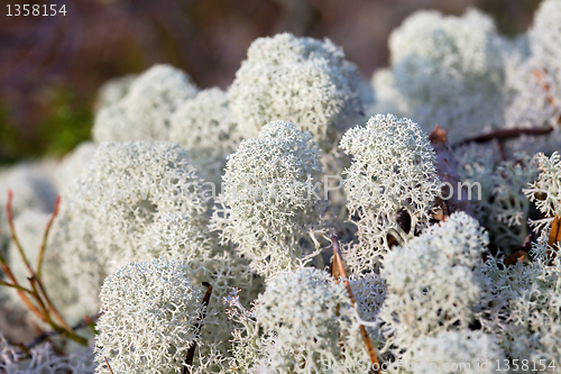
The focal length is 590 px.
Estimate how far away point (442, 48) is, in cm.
32.6
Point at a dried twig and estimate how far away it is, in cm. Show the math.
Position in the image: (342, 274)
Edges: (331, 237), (377, 373)
Apparent span = √((377 - 331)² + (373 - 237)²) = 144 px
Actual span ≈ 4.6 cm
Depth = focal length × actual span / apparent span = 590 × 4.6 / 144 = 18.8 cm
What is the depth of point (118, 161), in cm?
22.4
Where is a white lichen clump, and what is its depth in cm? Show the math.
Position in the image: (122, 208)
Edges: (63, 267), (182, 148)
Apparent span = √((182 - 63)² + (267 - 148)²) = 168 px
Actual span ≈ 6.4 cm
Depth = focal length × actual span / apparent span = 590 × 6.4 / 168 = 22.5 cm
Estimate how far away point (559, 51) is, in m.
0.277
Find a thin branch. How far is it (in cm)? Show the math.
Position in the image: (198, 329)
Edges: (185, 373), (209, 283)
Apparent span = √((209 - 185)² + (373 - 283)²) = 93 px
Actual span ≈ 3.0 cm
Depth = focal length × actual span / apparent span = 590 × 3.0 / 93 = 19.0 cm
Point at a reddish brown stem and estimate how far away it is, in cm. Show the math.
Position in the image: (46, 236)
Edges: (37, 276), (58, 197)
Apparent span = √((58 - 37)² + (276 - 197)²) = 82 px
Actual span ≈ 3.4 cm
Depth = focal length × actual span / apparent span = 590 × 3.4 / 82 = 24.5 cm
